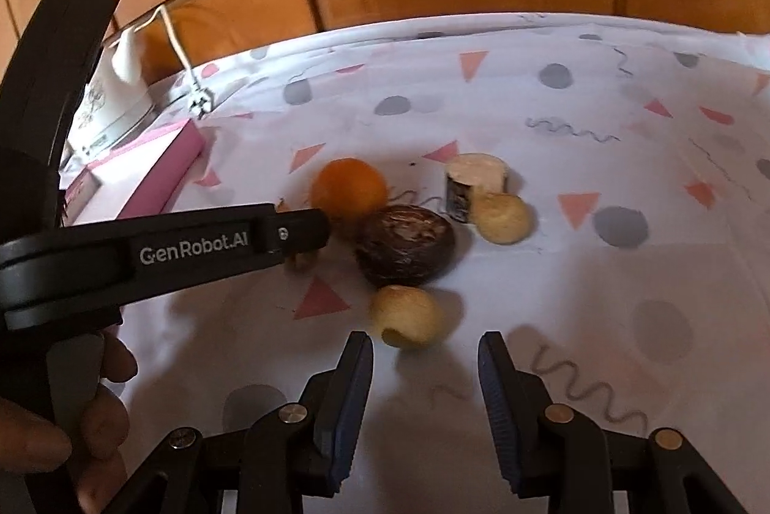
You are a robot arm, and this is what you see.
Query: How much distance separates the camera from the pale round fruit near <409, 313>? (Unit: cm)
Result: 13.6 centimeters.
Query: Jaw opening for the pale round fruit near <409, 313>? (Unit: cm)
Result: 2.8 centimeters.
